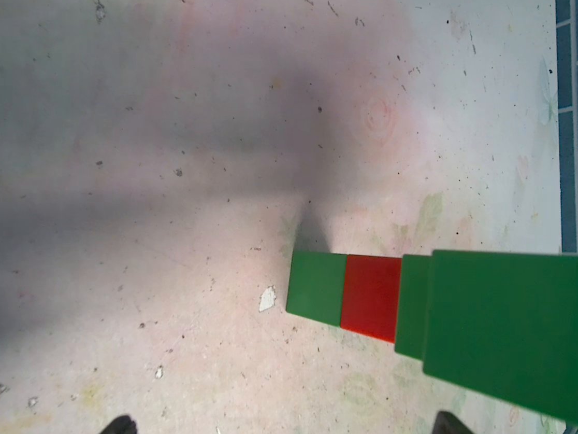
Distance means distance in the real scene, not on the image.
Straight-line distance, the spot at 289,89 to the spot at 551,139: forty-nine centimetres.
The camera's distance to the spot at 112,0 comes out to thirteen centimetres.
Depth-wise, the spot at 289,89 exceeds the spot at 119,24 by five centimetres.
Ranking the spot at 265,319 and the spot at 33,425 by depth, the farther comes out as the spot at 265,319.
